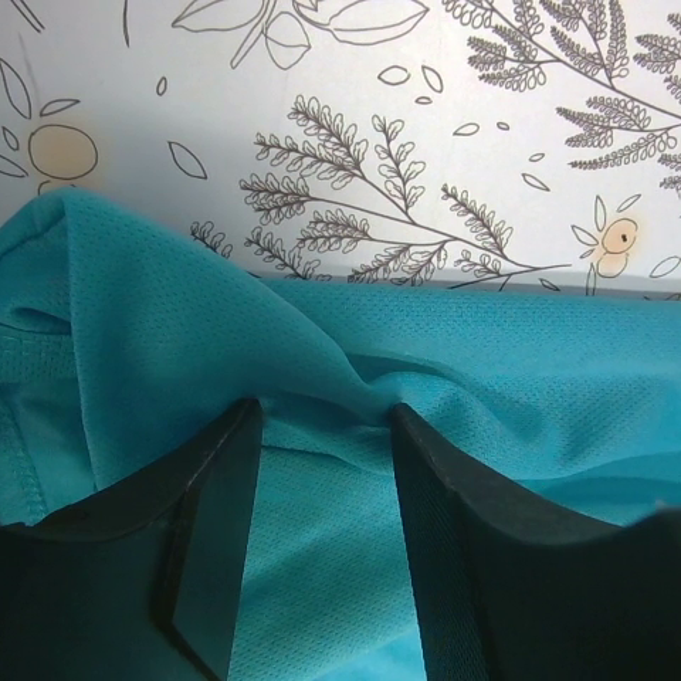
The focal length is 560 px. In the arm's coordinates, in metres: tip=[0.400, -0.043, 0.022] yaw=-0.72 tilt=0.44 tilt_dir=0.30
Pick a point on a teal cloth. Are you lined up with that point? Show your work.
Teal cloth: at (97, 334)
Where the gripper would land: (321, 413)
Error right in the picture ~ -0.050 m
Error up in the picture ~ 0.034 m
Picture right, in the arm's axes = (cos(yaw), sin(yaw)) = (cos(-0.72), sin(-0.72)) = (0.752, -0.659)
Picture up, in the arm's axes = (-sin(yaw), cos(yaw)) = (0.659, 0.752)
Move = error right * picture right + error up * picture up = -0.050 * (0.752, -0.659) + 0.034 * (0.659, 0.752) = (-0.015, 0.059) m
Target = tip + move = (0.400, -0.043) + (-0.015, 0.059) = (0.385, 0.016) m
Length of the move = sqrt((-0.015)**2 + 0.059**2) = 0.061 m
Lined up (within 0.02 m)? 0.061 >= 0.02, so no
